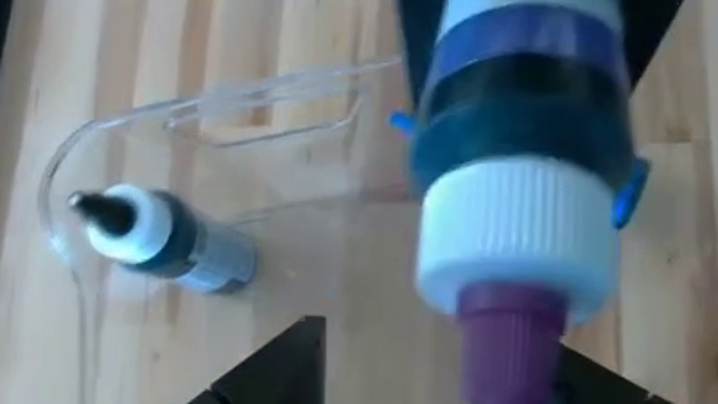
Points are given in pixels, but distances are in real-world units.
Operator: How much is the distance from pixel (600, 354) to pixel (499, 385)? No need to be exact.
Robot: 9 inches
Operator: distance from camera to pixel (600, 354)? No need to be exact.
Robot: It's 10 inches away.
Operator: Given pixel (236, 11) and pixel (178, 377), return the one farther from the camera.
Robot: I'd go with pixel (236, 11).
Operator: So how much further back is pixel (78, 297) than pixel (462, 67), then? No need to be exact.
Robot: About 9 inches.
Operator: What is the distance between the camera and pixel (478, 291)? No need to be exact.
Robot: Looks like 3 inches.
